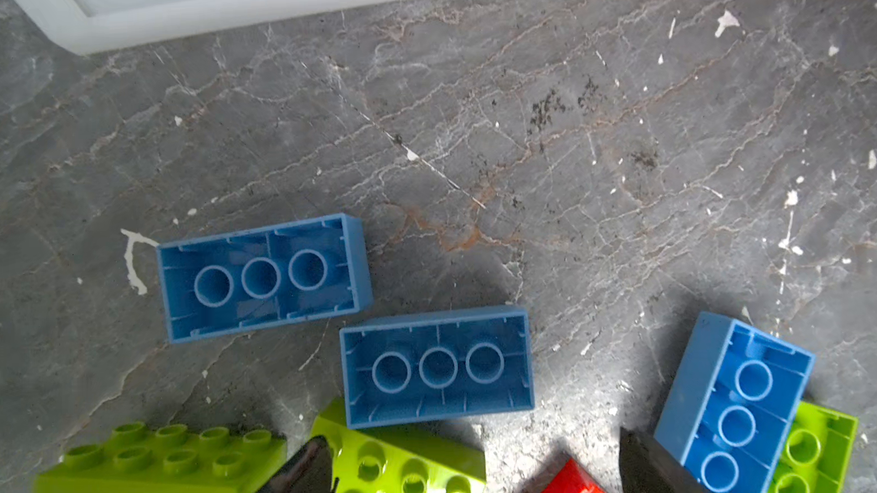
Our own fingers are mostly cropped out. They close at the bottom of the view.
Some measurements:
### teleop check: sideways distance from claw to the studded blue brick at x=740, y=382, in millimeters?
I'd say 96 millimeters right.

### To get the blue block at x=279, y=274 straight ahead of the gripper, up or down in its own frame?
In the gripper's frame, pointing straight at the blue block at x=279, y=274 requires the gripper to move up.

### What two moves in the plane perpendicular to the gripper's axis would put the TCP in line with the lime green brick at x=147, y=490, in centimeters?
Move the gripper 10.3 centimeters left and 2.7 centimeters down.

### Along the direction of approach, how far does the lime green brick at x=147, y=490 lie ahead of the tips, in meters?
Approximately 0.012 meters.

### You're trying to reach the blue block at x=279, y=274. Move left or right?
Left for the blue block at x=279, y=274.

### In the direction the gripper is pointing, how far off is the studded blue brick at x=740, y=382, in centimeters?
3.9 centimeters along the approach axis.

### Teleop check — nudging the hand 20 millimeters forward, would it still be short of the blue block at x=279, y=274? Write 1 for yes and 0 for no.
1

